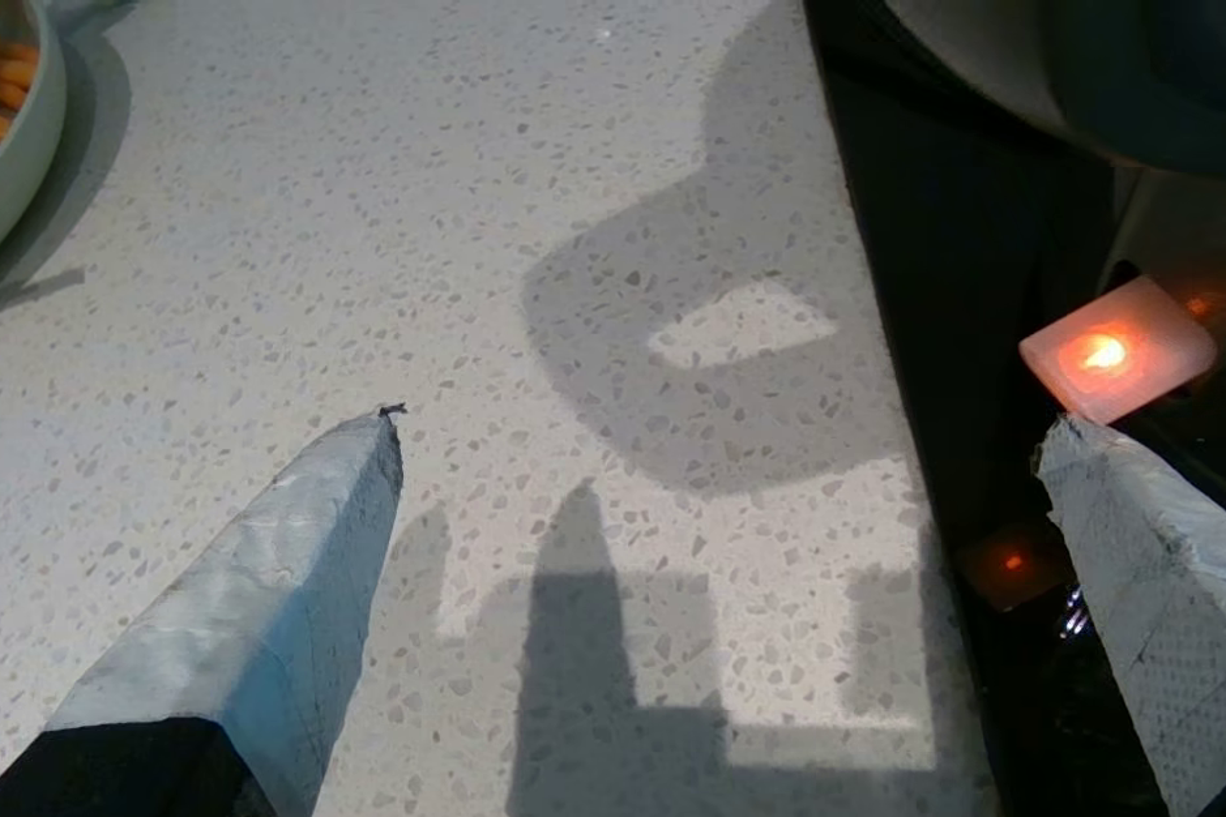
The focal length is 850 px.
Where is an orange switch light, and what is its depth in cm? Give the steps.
Position in the image: (1127, 347)
Edge pixels: (1092, 301), (1147, 402)
Span in pixels = √((1147 − 1092)² + (402 − 301)²) = 115 px
True span ≈ 1.7 cm
Distance from the camera = focal length × true span / span in pixels = 850 × 1.7 / 115 = 12.6 cm
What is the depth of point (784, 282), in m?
0.206
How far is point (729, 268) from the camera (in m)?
0.212
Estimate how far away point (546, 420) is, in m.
0.201
